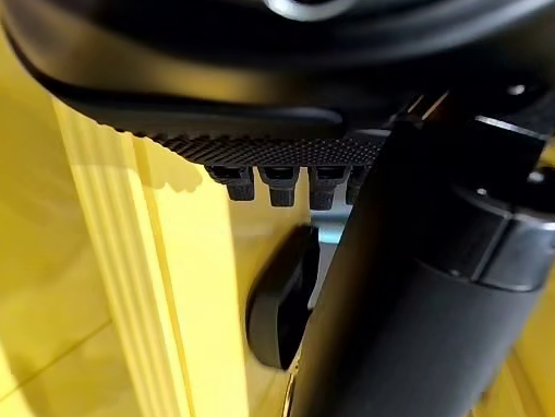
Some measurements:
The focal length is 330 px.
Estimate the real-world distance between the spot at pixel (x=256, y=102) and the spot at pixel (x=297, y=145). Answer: 0.024 m.
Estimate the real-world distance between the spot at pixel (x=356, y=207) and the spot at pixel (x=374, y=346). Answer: 0.029 m.
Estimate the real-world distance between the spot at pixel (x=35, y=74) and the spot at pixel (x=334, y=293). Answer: 0.071 m.
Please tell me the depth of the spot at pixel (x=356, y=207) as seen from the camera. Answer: 0.068 m.
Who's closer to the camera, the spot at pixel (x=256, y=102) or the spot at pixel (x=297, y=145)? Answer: The spot at pixel (x=256, y=102).
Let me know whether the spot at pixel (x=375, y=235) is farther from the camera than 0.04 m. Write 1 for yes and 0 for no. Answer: 1
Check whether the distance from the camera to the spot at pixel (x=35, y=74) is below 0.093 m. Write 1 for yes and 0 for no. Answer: 1
